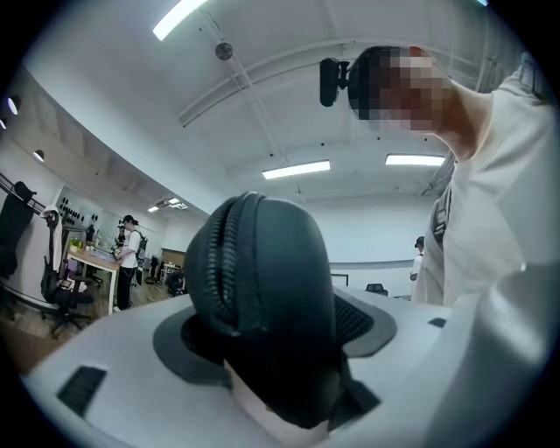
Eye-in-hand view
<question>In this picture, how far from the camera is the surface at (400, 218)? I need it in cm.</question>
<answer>about 255.7 cm</answer>
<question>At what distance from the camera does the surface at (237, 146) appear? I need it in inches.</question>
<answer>about 99.0 in</answer>
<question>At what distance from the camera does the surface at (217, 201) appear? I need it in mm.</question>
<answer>about 2845 mm</answer>
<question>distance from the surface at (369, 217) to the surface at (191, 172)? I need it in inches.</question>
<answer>about 158.8 in</answer>
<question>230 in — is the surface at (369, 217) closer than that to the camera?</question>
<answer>yes</answer>
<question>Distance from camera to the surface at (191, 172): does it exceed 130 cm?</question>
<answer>yes</answer>
